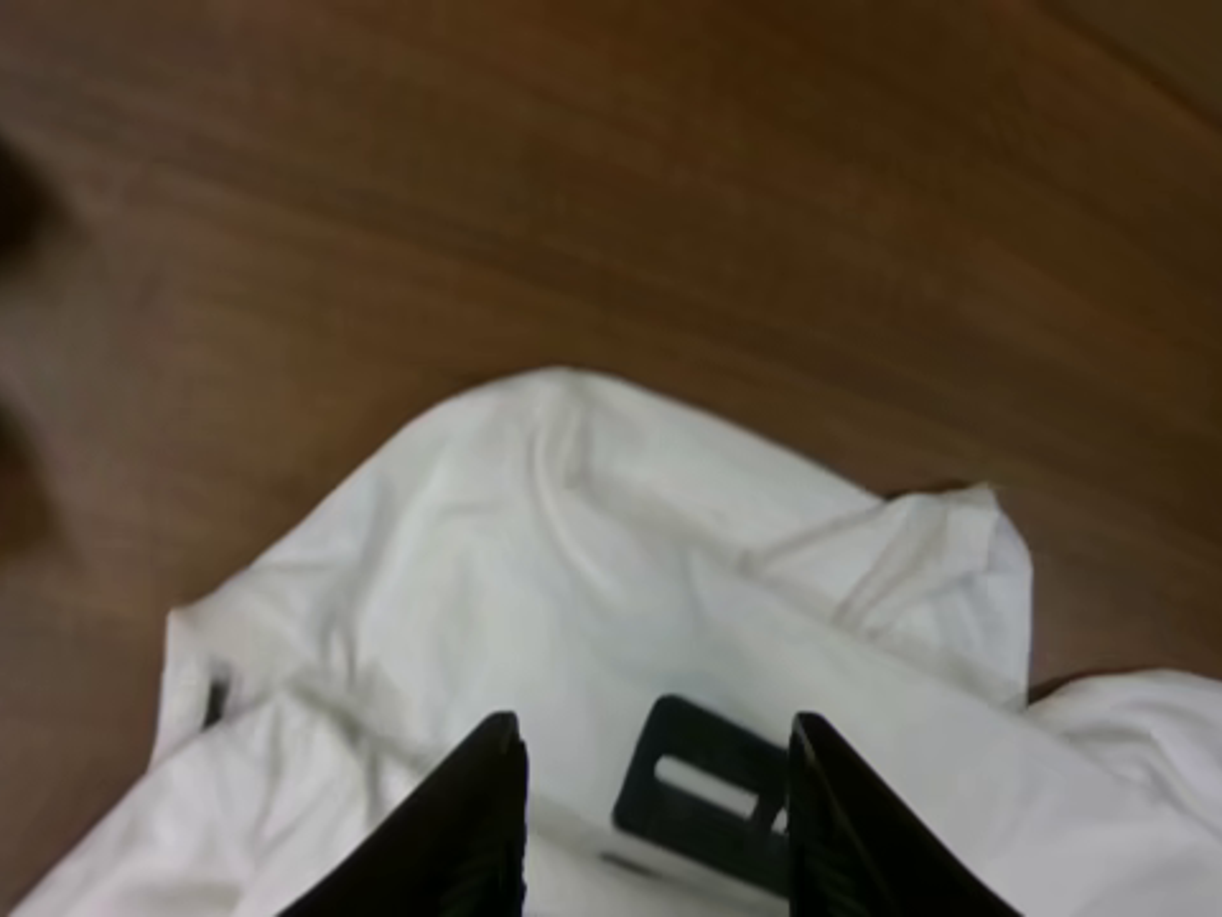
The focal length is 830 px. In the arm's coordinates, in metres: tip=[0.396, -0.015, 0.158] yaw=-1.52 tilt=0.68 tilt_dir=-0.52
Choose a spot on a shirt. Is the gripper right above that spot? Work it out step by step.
Shirt: at (535, 551)
Going straight down, the gripper lands at: (430, 622)
Gap right in the picture: about 0.033 m
Gap up in the picture: about 0.022 m
Picture right, in the arm's axes = (cos(yaw), sin(yaw)) = (cos(-1.52), sin(-1.52)) = (0.051, -0.999)
Picture up, in the arm's axes = (-sin(yaw), cos(yaw)) = (0.999, 0.051)
Move = gap right * picture right + gap up * picture up = 0.033 * (0.051, -0.999) + 0.022 * (0.999, 0.051) = (0.024, -0.032) m
Goal = tip + move = (0.396, -0.015) + (0.024, -0.032) = (0.420, -0.047) m
Length of the move = sqrt(0.024^2 + (-0.032)^2) = 0.040 m
Lined up (within 0.02 m)? 0.040 >= 0.02, so no
